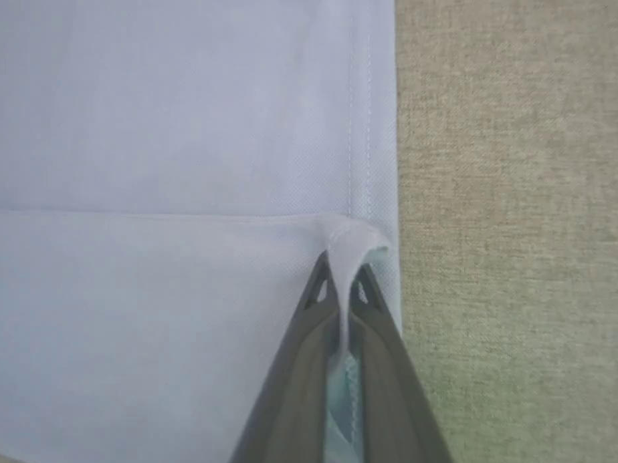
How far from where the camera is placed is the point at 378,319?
0.254 ft

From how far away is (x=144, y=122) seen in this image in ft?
0.439

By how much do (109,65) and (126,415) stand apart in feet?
0.459

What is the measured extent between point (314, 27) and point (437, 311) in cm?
10.9

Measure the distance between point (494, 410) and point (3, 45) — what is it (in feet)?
0.838

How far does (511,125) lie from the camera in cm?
10.2

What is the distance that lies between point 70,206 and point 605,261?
0.637ft

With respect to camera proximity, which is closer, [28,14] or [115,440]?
[115,440]

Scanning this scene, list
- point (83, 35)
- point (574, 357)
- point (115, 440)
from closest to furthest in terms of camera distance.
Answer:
point (574, 357) < point (115, 440) < point (83, 35)

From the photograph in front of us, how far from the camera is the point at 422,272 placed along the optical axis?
0.104 meters

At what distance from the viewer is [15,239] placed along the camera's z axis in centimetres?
14.4

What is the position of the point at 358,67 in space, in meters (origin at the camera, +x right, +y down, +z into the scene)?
(0.017, -0.058, 0.114)

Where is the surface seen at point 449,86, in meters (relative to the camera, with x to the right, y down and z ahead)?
(0.048, -0.049, 0.108)

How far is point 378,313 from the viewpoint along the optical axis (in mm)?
80

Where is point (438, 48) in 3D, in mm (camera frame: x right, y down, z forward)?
(45, -64, 111)

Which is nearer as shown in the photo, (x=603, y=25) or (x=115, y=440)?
(x=603, y=25)

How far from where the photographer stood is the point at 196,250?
123mm

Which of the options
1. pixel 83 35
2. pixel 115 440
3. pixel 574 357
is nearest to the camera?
pixel 574 357

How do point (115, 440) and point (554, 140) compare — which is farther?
point (115, 440)

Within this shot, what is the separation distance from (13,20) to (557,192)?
0.801 ft

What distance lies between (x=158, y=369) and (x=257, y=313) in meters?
0.044

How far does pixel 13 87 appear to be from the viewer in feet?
0.498

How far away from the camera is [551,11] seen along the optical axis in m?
0.103
